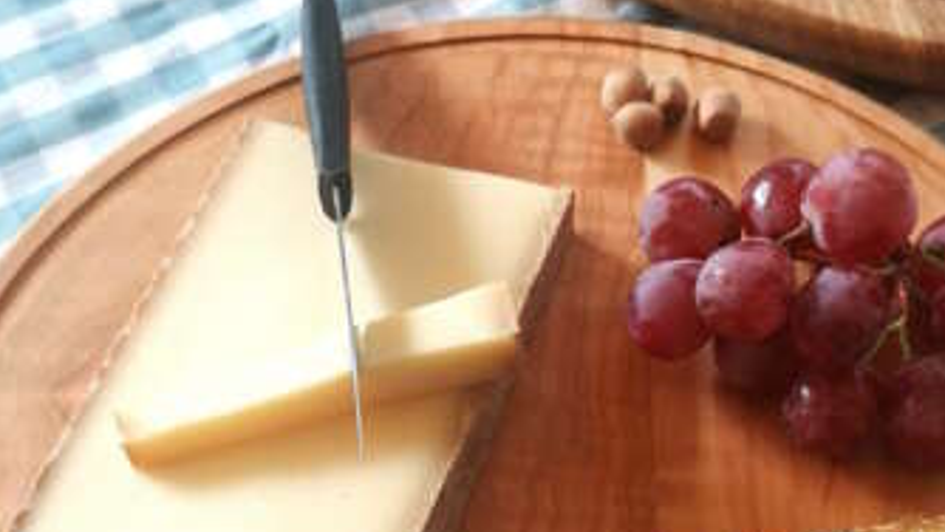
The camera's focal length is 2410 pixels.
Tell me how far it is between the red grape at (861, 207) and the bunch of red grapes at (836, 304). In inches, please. 0.9 inches.
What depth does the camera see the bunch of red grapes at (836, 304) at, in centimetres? 51.6 centimetres.
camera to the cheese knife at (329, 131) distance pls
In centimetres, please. 54.5 centimetres.
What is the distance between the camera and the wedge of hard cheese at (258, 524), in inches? 20.1 inches.
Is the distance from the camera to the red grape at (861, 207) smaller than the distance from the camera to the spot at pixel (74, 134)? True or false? True.
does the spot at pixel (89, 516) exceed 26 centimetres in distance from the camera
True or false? True.
